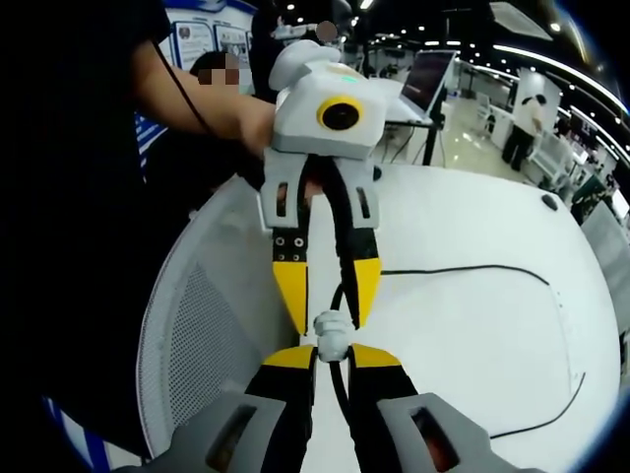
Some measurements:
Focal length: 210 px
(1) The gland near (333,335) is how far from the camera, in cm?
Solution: Maybe 11.6cm.
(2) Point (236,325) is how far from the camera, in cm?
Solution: Maybe 25.0cm.
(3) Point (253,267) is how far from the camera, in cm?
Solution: Maybe 30.2cm.
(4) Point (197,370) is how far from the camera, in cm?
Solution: Maybe 17.0cm.
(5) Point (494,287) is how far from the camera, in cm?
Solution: Maybe 29.6cm.
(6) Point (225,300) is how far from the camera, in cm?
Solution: Maybe 24.8cm.
